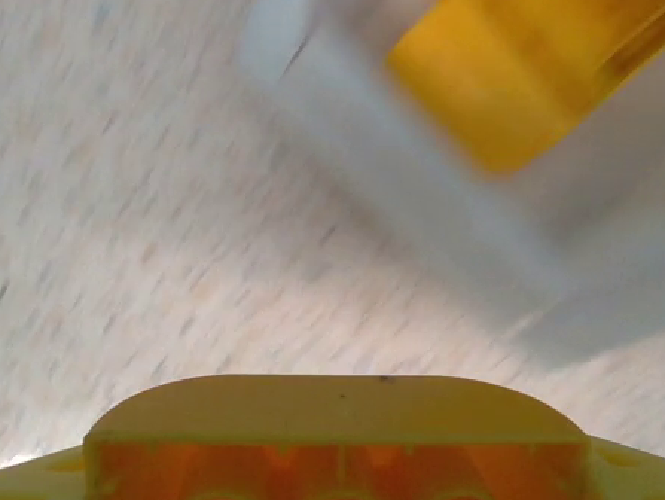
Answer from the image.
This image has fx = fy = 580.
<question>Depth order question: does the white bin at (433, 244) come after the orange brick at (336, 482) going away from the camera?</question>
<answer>yep</answer>
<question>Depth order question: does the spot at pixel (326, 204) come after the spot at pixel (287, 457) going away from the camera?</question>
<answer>yep</answer>
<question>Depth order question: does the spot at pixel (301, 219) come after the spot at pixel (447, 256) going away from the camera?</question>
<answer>yep</answer>
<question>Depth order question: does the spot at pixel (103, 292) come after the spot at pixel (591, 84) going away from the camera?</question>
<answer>yep</answer>
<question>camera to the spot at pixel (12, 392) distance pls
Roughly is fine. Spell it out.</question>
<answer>seven inches</answer>
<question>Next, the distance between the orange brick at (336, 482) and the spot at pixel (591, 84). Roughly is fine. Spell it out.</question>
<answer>five inches</answer>
